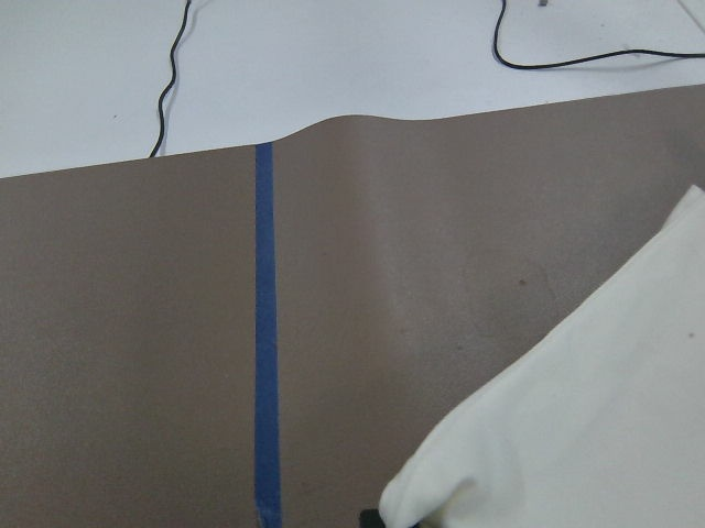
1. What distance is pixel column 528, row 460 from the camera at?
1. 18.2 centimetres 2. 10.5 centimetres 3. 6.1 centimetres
1.
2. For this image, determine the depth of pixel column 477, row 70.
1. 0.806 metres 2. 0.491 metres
2.
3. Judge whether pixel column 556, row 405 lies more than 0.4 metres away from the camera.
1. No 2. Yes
1.
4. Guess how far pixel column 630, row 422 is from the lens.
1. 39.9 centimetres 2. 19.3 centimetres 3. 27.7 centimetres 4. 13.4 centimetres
2.
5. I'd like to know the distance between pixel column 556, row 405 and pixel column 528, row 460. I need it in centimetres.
2.3 centimetres
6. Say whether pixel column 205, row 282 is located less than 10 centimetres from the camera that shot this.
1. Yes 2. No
2.
